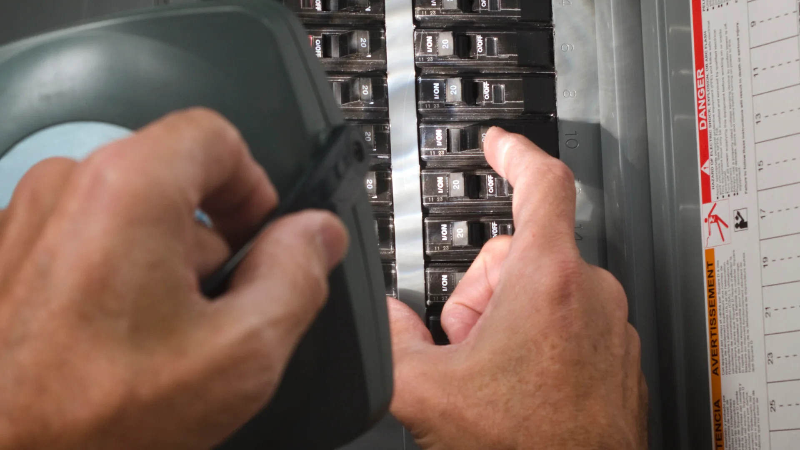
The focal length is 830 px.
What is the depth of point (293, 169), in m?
0.28
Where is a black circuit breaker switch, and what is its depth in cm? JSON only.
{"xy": [473, 136], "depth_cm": 45.1}
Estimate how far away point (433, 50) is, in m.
0.45
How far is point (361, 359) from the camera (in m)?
0.29
